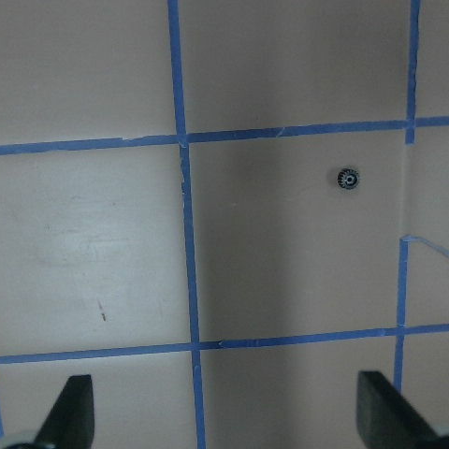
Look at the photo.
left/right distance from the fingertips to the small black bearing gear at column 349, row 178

right by 14.6 cm

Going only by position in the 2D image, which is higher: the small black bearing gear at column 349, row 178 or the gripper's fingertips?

the small black bearing gear at column 349, row 178

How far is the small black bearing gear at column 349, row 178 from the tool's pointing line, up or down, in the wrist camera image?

up by 7.6 cm

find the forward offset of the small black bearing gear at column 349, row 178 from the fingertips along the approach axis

27.6 cm

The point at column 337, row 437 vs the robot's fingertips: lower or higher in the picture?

lower

